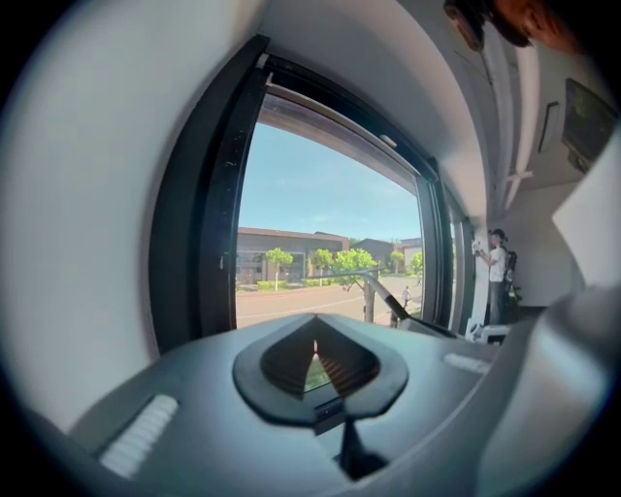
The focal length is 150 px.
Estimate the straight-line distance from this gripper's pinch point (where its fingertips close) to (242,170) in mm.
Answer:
188

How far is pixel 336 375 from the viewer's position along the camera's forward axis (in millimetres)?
81

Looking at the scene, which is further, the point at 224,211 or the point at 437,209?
the point at 437,209

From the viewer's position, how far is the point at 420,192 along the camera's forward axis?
22.96 inches

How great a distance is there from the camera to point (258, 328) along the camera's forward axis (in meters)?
0.078

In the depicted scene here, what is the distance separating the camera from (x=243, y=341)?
64 millimetres

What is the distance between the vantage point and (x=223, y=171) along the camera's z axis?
153 mm

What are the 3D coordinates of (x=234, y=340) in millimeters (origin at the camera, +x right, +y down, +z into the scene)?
(-40, 50, 64)

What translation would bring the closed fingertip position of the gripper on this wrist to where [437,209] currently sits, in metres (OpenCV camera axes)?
(0.569, -0.219, 0.425)

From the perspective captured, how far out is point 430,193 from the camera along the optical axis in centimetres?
54.7

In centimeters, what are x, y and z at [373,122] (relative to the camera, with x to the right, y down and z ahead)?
(17.2, -33.7, 31.4)

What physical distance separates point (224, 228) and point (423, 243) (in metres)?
0.770

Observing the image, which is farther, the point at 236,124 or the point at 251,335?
the point at 236,124

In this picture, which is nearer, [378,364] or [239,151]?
[378,364]

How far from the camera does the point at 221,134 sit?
147mm

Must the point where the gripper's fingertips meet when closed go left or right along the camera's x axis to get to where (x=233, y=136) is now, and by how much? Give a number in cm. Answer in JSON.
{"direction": "left", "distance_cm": 11.0}

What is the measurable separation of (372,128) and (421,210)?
46.4cm

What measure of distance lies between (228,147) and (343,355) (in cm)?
24.3

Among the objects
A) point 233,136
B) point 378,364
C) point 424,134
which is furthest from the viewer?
point 424,134

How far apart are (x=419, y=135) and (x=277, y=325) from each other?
2.547ft

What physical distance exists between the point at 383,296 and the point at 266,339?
25.3cm

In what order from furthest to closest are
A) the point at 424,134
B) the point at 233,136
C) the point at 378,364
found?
the point at 424,134 → the point at 233,136 → the point at 378,364

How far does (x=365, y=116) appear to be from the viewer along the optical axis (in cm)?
30.0

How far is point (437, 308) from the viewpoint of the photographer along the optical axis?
520 millimetres

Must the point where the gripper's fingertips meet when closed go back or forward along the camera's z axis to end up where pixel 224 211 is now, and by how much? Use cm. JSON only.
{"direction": "forward", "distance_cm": 4.8}

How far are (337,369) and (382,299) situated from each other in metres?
0.212

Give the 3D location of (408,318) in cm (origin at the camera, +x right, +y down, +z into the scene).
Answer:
(16.5, 12.3, 20.3)
